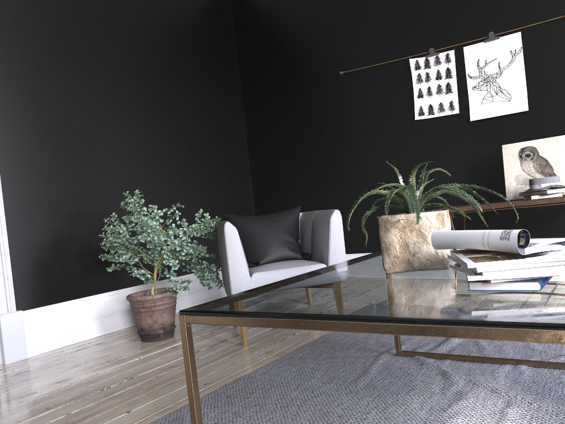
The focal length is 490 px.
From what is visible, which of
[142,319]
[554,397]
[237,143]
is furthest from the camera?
[237,143]

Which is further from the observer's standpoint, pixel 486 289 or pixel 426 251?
pixel 426 251

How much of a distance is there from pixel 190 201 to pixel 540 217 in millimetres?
3160

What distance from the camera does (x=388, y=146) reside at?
4.70m

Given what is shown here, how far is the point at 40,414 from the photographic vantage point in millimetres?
2292

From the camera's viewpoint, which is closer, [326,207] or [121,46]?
[121,46]

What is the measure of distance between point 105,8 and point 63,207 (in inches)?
71.5

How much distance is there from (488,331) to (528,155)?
10.8 feet

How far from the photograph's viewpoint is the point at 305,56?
5154 millimetres

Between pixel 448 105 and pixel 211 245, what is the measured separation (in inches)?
105

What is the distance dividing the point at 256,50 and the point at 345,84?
1.24 meters

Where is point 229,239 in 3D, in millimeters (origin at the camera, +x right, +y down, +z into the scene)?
(-333, 114, 3091)

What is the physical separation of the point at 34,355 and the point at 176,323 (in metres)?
1.08

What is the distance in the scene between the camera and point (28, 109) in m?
3.64

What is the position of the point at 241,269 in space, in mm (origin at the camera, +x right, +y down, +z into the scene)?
(-261, 304, 3105)

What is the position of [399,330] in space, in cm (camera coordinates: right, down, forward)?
(24, 22, 100)

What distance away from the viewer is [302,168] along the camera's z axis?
529 centimetres

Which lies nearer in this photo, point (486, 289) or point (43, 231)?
point (486, 289)

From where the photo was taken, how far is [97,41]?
4170 millimetres

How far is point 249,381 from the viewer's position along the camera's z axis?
2.41 m

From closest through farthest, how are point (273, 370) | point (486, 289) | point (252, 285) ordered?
point (486, 289) < point (273, 370) < point (252, 285)

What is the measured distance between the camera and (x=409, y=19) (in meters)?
4.49

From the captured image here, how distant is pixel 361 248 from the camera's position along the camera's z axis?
495 cm
